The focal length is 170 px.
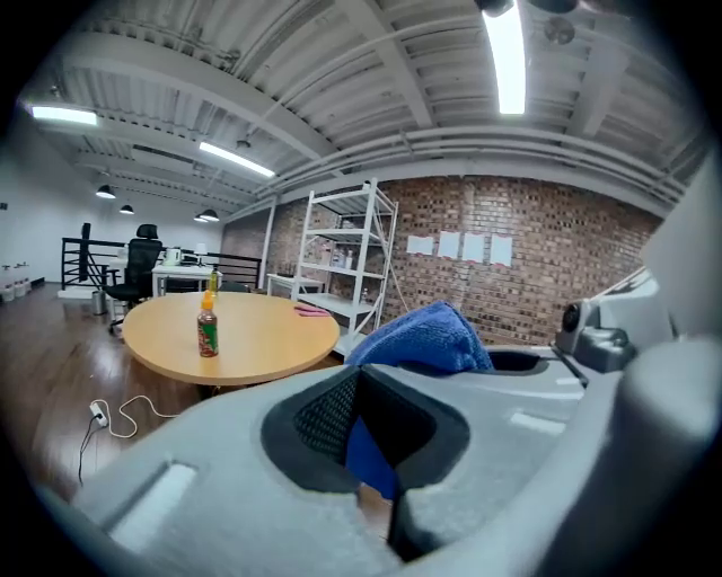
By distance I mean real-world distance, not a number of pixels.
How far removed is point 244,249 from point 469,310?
5.682 meters

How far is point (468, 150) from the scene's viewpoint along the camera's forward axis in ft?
4.368

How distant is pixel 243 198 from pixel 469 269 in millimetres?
5749

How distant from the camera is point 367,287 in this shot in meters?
2.257

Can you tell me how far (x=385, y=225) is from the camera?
2125 millimetres

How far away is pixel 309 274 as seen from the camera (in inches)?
115.58

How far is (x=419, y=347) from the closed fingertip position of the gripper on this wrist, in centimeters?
3.9

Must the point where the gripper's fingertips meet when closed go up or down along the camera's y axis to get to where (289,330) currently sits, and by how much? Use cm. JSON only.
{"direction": "down", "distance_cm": 14.2}

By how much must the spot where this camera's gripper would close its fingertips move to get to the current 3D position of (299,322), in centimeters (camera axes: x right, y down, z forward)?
(-30.0, 13.5, 67.2)

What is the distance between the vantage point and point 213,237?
176.11 inches

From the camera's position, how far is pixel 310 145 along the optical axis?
76.13 inches

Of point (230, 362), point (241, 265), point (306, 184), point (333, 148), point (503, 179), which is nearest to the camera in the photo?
point (230, 362)

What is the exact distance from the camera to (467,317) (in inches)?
63.29

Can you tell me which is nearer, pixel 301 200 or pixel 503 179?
pixel 503 179

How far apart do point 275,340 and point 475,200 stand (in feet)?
7.179

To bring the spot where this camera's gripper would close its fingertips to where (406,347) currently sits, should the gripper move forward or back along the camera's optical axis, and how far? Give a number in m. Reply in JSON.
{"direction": "back", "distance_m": 0.019}

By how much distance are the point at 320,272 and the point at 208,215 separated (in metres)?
3.555

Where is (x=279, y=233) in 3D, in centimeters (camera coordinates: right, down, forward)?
(-183.0, -113.2, 355.7)

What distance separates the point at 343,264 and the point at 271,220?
286.1 cm

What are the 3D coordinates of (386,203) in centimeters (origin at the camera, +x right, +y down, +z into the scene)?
(31.4, -97.4, 193.3)

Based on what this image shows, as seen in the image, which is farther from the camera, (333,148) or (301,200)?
(301,200)

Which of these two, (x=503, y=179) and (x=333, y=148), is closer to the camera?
(x=503, y=179)

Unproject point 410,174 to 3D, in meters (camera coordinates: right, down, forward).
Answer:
(0.658, -1.457, 1.983)

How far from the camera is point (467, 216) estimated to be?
5.319 ft

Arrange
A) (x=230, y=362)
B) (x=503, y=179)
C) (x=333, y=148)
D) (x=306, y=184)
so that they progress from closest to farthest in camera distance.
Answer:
(x=230, y=362) < (x=503, y=179) < (x=333, y=148) < (x=306, y=184)

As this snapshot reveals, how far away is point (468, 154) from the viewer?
1.556 metres

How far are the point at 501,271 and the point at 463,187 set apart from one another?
1.031 meters
